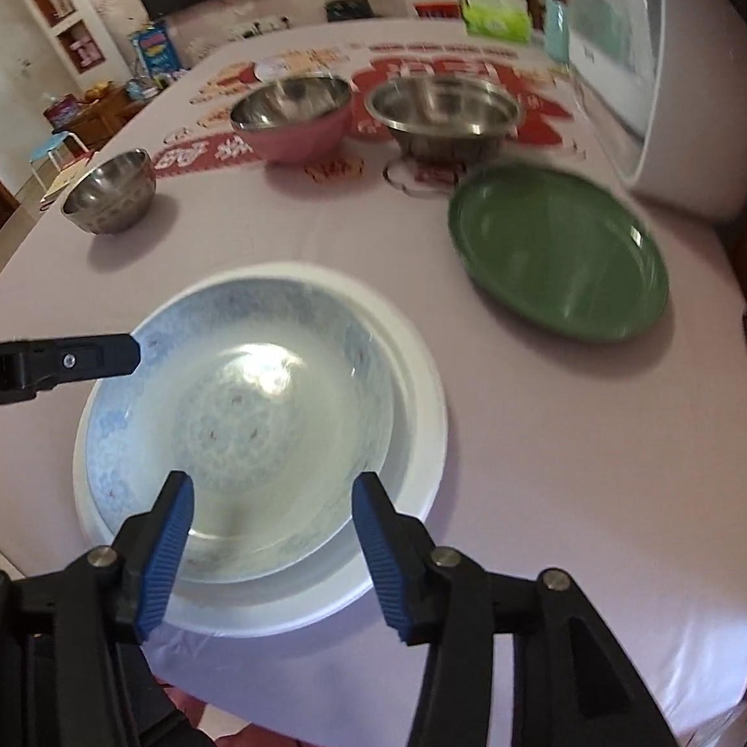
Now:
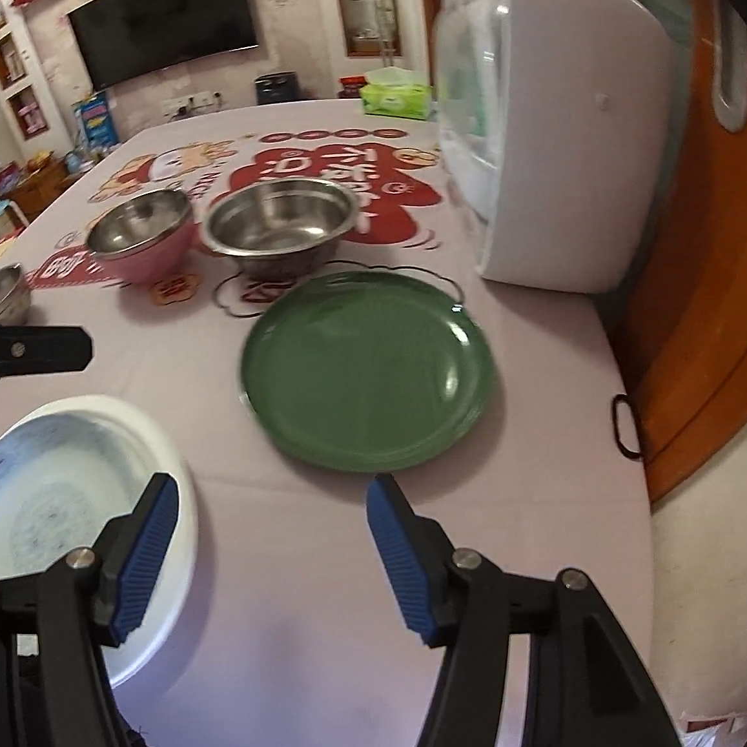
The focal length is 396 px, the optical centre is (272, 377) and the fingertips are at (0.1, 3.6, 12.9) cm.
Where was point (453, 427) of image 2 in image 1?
[642, 315]
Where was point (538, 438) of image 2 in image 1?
[699, 337]
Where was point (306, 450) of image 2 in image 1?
[534, 314]
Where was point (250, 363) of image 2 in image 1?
[458, 232]
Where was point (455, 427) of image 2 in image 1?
[643, 315]
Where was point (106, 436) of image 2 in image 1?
[311, 300]
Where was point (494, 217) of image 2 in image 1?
[650, 133]
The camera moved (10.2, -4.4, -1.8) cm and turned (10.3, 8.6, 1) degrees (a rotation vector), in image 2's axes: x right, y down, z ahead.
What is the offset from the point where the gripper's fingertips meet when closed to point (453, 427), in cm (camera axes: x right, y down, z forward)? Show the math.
Match in image 1: (642, 315)
Lens distortion: too large to triangulate
Depth by eye: about 22.0 cm
Right of the camera: about 10.9 cm
Down from the camera: about 3.0 cm
Offset = (right, down, depth) - fingertips = (10.9, 3.0, 22.0) - (0.1, 3.6, 12.9) = (10.8, -0.6, 9.1) cm
Between the fingers? no
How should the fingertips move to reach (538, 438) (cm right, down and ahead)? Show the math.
Match in image 1: (699, 337)
Lens distortion: too large to triangulate
Depth by eye: about 21.6 cm
Right of the camera: about 17.6 cm
Down from the camera: about 4.0 cm
Offset = (right, down, depth) - fingertips = (17.6, 4.0, 21.6) - (0.1, 3.6, 12.9) = (17.5, 0.4, 8.7) cm
Between the fingers? no
